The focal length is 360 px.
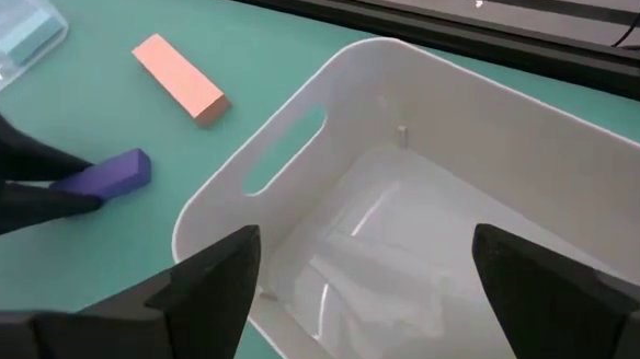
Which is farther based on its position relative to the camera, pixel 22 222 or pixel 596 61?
pixel 22 222

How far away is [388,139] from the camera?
229mm

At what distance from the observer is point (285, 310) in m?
0.20

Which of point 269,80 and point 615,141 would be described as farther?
point 269,80

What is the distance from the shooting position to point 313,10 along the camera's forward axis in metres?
0.30

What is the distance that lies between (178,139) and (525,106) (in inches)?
9.43

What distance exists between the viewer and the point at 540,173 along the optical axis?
6.30 inches

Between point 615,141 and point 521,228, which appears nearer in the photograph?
point 615,141

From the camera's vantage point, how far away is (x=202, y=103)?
271 millimetres

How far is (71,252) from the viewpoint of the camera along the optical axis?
0.837 ft

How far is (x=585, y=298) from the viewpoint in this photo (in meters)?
0.06

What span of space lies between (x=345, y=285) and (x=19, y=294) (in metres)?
0.23

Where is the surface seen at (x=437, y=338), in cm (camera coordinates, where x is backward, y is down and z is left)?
(-17.7, 8.1, -6.0)

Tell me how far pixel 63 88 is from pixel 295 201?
0.958 feet

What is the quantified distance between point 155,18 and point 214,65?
11.5 cm

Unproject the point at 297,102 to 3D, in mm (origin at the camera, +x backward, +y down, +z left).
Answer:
(-166, -36, 10)

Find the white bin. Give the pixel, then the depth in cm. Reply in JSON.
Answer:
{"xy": [307, 187], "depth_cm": 20.6}

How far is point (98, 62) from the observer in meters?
0.35
